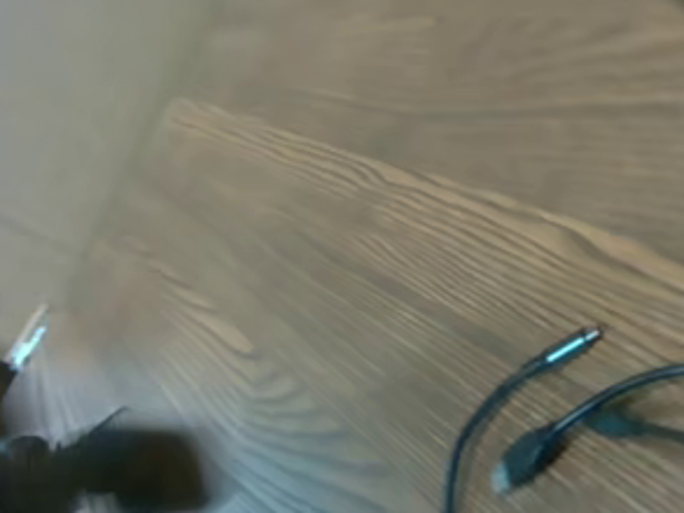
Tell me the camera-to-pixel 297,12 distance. 77.1 cm
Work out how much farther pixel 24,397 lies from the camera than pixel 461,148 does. 43.4 cm
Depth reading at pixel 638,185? 36.0 cm
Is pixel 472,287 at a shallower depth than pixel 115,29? Yes
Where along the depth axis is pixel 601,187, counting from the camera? 37.8 cm
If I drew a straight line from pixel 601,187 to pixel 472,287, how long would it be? 9.3 cm
